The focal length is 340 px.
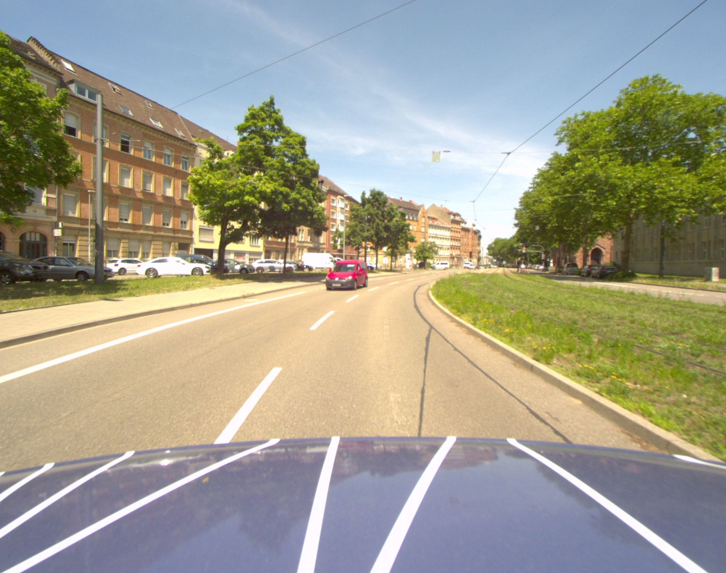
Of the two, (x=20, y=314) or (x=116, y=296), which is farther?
(x=116, y=296)

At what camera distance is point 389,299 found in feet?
50.6

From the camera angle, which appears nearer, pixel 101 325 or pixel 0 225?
pixel 101 325

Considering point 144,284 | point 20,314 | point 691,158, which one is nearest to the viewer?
point 20,314

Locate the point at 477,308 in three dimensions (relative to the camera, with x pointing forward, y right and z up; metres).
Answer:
(11.17, 3.51, -0.67)

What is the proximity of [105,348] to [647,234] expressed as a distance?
69.7m

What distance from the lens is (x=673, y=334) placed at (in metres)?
8.06

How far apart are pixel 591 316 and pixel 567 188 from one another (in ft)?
81.2

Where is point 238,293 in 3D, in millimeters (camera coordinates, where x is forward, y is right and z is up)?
(16786, -6383, -339)

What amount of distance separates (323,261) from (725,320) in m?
38.1

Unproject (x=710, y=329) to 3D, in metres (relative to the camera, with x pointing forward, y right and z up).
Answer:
(8.53, 7.78, -0.94)

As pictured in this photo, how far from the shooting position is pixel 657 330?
8285 mm

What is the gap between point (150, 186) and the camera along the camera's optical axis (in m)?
32.9

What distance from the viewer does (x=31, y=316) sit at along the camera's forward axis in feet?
28.2

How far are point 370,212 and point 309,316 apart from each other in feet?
107

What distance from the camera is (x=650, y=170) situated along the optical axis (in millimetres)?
26170

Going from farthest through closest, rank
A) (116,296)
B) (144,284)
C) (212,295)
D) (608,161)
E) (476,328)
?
1. (608,161)
2. (144,284)
3. (212,295)
4. (116,296)
5. (476,328)

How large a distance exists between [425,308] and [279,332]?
5.95 metres

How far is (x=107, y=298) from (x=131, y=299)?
0.83 m

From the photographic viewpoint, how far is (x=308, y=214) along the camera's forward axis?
2338 centimetres

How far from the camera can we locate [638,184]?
85.4 feet

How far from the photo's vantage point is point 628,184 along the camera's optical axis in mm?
25338

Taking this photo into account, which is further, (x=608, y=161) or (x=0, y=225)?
(x=608, y=161)
